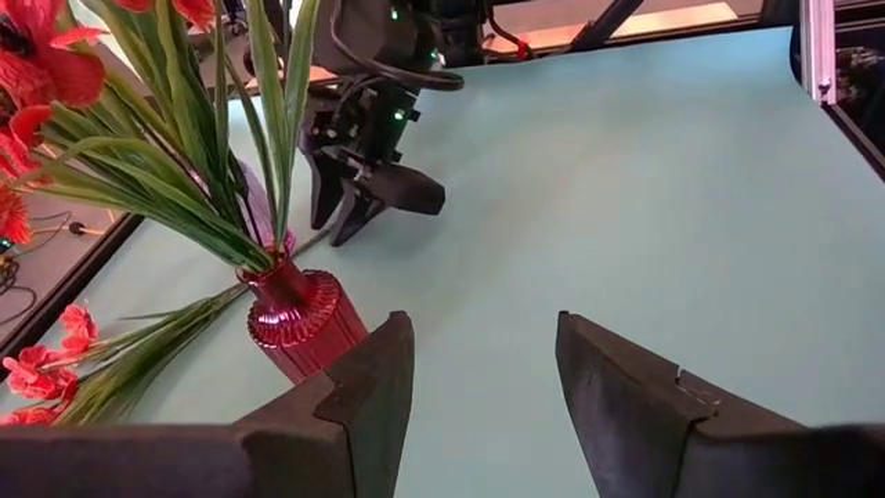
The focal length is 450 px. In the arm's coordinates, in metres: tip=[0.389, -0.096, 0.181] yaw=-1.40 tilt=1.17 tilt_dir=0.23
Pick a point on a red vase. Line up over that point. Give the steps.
Red vase: at (299, 318)
Where the gripper would land: below the image
Gap right in the image ≈ -0.110 m
Gap up in the image ≈ 0.093 m
Image right, in the arm's axes = (cos(yaw), sin(yaw)) = (cos(-1.40), sin(-1.40)) = (0.170, -0.985)
Image up, in the arm's axes = (-sin(yaw), cos(yaw)) = (0.985, 0.170)
Move = gap right · image right + gap up · image up = -0.110 · (0.170, -0.985) + 0.093 · (0.985, 0.170) = (0.073, 0.124) m
New position = tip + move = (0.389, -0.096) + (0.073, 0.124) = (0.462, 0.028) m
Length of the move = √(0.073² + 0.124²) = 0.144 m
Lined up already (within 0.02 m)? 0.144 ≥ 0.02, so no
